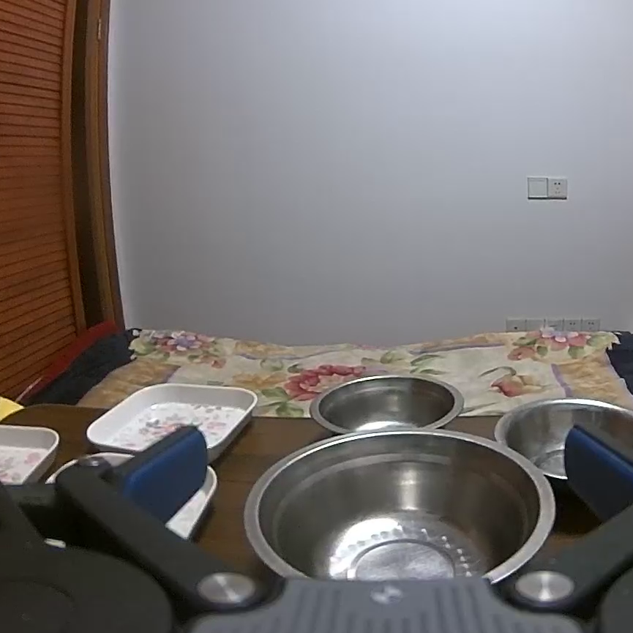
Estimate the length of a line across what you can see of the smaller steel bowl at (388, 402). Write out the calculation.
Real size ~ 12.8 cm
Edges: (310, 406), (462, 399)
Size in pixels = sqrt((462 - 310)**2 + (406 - 399)**2) = 152 px
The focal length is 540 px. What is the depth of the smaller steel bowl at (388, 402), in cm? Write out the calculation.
Distance from the camera = focal length * real size / size in pixels = 540 * 12.8 / 152 = 45.5 cm
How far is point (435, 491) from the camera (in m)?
0.34
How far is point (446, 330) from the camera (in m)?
2.29
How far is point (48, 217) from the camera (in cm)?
117.9
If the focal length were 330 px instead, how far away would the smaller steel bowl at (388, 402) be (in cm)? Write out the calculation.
Distance from the camera = focal length * real size / size in pixels = 330 * 12.8 / 152 = 27.8 cm
